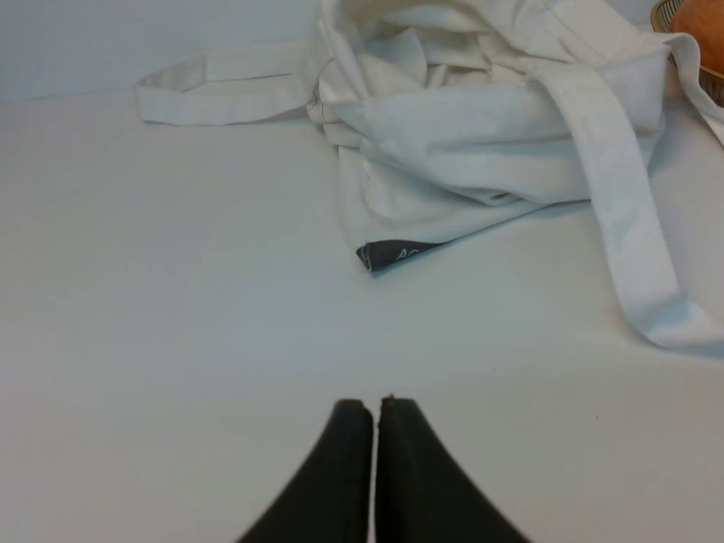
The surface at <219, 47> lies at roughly 52 cm from the camera.
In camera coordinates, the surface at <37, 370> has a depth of 32 cm.
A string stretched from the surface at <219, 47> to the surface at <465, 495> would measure 50 cm.
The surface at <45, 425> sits 30 cm from the camera.
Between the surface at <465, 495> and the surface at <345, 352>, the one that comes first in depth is the surface at <465, 495>.
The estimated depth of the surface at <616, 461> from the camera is 26 cm.
